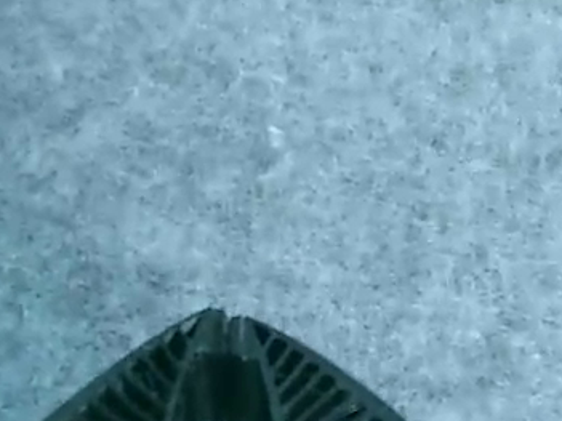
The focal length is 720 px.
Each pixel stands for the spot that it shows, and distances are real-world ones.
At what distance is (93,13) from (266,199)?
52mm

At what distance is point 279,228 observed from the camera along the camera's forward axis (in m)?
0.148

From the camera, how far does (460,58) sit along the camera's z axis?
0.164 m

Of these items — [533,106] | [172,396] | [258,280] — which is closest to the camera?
[172,396]

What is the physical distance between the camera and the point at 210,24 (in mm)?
152

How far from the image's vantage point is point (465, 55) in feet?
0.541

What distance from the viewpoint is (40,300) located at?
136mm

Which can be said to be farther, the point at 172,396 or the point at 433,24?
the point at 433,24

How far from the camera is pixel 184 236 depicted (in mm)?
144

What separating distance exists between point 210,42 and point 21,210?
0.051 m

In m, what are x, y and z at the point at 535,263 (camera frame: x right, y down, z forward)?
(0.056, 0.012, 0.160)

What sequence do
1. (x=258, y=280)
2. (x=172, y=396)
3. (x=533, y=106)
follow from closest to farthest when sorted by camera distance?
(x=172, y=396) → (x=258, y=280) → (x=533, y=106)

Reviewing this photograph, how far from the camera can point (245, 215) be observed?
0.483ft

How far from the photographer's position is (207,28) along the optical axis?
15.2cm

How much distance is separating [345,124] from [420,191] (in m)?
0.022

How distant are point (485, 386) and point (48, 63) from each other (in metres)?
0.112

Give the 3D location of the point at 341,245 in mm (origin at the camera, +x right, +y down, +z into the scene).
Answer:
(13, 7, 151)

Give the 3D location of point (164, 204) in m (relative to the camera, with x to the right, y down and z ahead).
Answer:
(-0.023, -0.001, 0.144)

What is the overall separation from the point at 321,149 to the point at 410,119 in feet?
0.073

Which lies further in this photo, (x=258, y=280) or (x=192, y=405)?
(x=258, y=280)

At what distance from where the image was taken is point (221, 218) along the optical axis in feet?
0.480

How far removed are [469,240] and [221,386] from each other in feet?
0.230

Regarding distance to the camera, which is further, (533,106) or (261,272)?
(533,106)
